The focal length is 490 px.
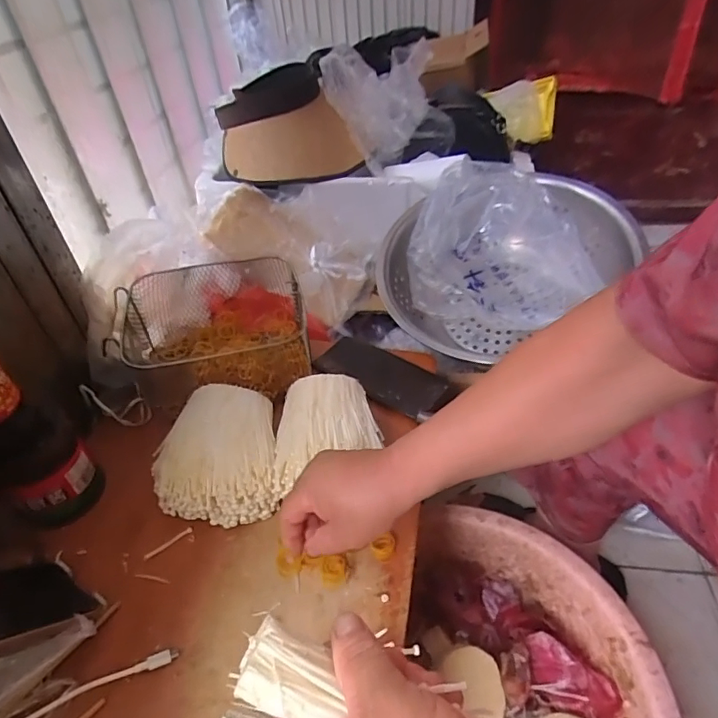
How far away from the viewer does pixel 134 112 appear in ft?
2.527

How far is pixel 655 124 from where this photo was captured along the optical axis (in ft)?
4.367

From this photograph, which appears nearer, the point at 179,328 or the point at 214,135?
the point at 179,328

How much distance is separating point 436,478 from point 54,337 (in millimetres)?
471

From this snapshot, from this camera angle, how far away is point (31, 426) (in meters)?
0.447

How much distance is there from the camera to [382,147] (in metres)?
0.896

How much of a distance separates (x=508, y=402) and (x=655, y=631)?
54.0 centimetres

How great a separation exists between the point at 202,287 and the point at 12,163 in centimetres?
25.2

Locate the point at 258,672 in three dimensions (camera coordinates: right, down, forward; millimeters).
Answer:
(-43, 136, 215)

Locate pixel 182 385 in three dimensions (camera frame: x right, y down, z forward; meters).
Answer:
(-0.221, 0.033, 0.620)

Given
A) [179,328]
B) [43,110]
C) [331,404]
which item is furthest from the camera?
[179,328]

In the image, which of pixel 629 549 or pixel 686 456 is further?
pixel 629 549

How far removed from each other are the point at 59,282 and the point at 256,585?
39.9 cm

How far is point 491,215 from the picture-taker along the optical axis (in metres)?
0.671

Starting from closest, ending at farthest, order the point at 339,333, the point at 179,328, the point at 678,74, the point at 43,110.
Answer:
1. the point at 43,110
2. the point at 179,328
3. the point at 339,333
4. the point at 678,74

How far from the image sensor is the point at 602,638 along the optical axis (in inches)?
20.99

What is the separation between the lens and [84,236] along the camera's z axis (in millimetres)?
646

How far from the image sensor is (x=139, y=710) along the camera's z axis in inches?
15.18

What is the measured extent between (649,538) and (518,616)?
27.7 centimetres

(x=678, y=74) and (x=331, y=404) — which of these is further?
(x=678, y=74)

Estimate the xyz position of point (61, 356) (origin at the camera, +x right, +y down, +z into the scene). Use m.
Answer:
(-0.354, -0.003, 0.588)

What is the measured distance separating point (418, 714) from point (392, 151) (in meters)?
0.892

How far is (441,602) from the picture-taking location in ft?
2.052
